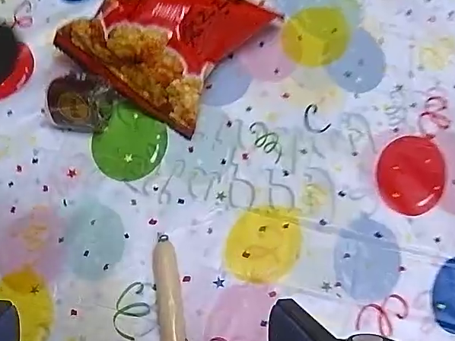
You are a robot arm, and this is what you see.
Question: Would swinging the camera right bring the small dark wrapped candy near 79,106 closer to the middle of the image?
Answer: No.

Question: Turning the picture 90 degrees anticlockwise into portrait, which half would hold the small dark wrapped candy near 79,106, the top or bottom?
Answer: Bottom.

